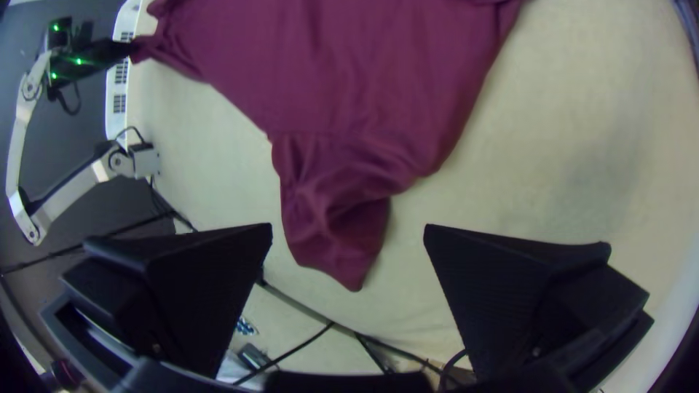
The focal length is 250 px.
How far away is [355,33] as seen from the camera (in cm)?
19.2

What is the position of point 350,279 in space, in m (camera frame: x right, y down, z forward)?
(0.000, 0.111, 0.229)

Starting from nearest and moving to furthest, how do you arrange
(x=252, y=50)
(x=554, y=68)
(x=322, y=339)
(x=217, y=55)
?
(x=554, y=68), (x=252, y=50), (x=217, y=55), (x=322, y=339)

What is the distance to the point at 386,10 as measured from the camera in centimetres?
17.5

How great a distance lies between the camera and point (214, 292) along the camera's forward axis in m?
0.06

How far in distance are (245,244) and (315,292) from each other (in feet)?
0.78

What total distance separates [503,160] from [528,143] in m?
0.03

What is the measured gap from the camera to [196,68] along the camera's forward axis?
11.70 inches

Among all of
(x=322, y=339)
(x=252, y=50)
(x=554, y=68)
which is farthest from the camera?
(x=322, y=339)

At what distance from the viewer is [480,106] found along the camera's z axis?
16.7 centimetres

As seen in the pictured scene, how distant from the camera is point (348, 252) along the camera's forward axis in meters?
0.22

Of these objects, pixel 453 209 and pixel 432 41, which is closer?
pixel 432 41

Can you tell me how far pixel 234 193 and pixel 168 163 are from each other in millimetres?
215

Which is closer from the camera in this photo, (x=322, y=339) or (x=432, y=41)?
(x=432, y=41)

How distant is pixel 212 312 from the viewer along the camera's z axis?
2.34 inches

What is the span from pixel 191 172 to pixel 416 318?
1.252ft

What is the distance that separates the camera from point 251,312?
36.9 centimetres

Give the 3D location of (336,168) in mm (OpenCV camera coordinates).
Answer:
(-11, 1, 204)

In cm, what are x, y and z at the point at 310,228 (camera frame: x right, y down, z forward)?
(-3.9, 6.1, 24.1)

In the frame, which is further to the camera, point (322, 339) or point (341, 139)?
point (322, 339)

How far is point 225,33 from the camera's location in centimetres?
25.8

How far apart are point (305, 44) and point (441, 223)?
20.3 centimetres
